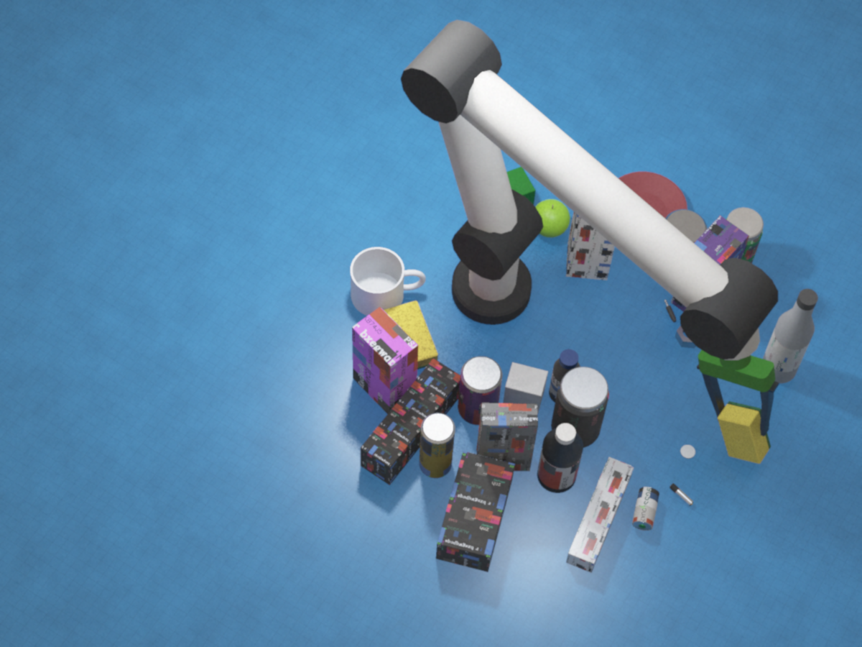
A ruler laid along the box at (475,511) would read about 0.17 meters.
To fit around the box at (475,511), the fingers should spread 0.08 meters.
The box at (475,511) sits 2.73 meters from the camera.
